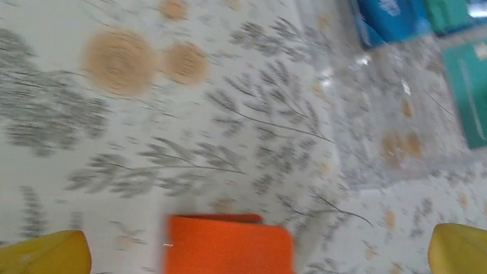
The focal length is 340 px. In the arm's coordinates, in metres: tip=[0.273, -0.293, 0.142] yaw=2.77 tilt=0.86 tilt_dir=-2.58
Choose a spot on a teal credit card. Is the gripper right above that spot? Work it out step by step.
Teal credit card: at (486, 69)
Spot straight below the gripper: (134, 216)
Gap right in the picture ≈ 0.240 m
Gap up in the picture ≈ 0.104 m
Picture right, in the arm's axes = (cos(yaw), sin(yaw)) = (cos(2.77), sin(2.77)) = (-0.932, 0.363)
Picture up, in the arm's axes = (-sin(yaw), cos(yaw)) = (-0.363, -0.932)
Move = gap right × picture right + gap up × picture up = 0.240 × (-0.932, 0.363) + 0.104 × (-0.363, -0.932) = (-0.261, -0.010) m
New position = tip + move = (0.273, -0.293) + (-0.261, -0.010) = (0.012, -0.303) m
Length of the move = √((-0.261)² + (-0.010)²) = 0.261 m
Lined up (within 0.02 m)? 0.261 ≥ 0.02, so no
